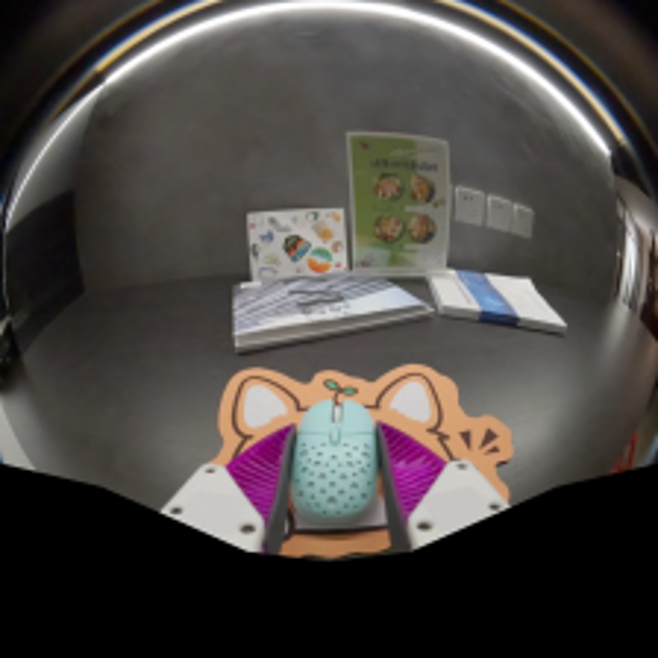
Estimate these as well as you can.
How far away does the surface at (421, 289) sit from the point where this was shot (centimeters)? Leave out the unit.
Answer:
49.9
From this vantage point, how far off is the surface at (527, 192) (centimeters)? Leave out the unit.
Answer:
47.6
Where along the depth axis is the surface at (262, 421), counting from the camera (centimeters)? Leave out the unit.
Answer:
21.0
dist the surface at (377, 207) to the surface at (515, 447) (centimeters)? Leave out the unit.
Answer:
46.3
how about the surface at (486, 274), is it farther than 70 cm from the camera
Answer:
No
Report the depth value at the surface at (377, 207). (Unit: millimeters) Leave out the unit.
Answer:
462
